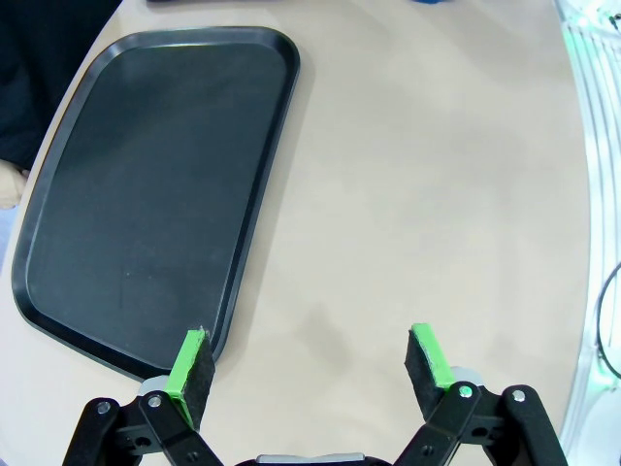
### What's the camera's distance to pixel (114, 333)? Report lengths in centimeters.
27.0 centimeters

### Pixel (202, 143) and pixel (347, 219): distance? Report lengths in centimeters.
14.8 centimeters

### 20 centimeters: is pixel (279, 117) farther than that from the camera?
yes

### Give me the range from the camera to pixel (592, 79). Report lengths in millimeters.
283 millimeters

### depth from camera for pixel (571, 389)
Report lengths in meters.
0.225 meters

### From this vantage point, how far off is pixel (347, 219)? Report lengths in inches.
10.8 inches

